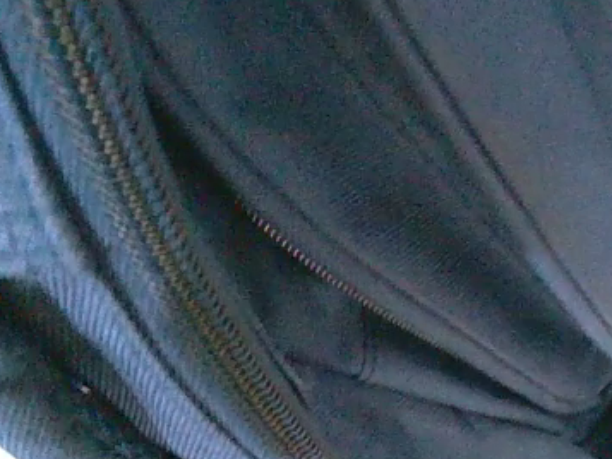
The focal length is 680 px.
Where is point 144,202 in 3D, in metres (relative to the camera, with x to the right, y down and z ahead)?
(-0.019, -0.003, 0.084)

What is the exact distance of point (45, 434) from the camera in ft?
0.327

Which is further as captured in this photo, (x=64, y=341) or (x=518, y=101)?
(x=518, y=101)

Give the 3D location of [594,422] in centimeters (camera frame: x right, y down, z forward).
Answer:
(9.7, 6.5, 21.2)

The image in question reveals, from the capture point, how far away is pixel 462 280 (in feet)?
0.471

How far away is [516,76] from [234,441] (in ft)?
0.273

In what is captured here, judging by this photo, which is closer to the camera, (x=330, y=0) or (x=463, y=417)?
(x=330, y=0)

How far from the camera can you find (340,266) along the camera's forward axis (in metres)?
0.127

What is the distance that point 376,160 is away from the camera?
124 millimetres

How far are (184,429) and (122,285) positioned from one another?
2.8cm

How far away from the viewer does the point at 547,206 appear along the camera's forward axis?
0.470ft

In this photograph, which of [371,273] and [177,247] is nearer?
[177,247]

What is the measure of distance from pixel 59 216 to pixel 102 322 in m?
0.016

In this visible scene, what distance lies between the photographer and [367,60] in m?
0.114

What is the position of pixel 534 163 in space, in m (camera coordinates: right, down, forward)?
(0.047, -0.014, 0.136)

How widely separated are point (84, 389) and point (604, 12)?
117 mm

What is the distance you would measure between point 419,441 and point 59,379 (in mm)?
81

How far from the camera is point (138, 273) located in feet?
0.288

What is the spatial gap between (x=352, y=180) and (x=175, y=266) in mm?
44

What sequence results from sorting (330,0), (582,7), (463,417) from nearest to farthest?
(330,0)
(582,7)
(463,417)

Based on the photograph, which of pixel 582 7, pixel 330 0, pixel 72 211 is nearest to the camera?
pixel 72 211

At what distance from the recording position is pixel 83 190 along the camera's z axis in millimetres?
83

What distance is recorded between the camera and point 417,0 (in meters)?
0.109
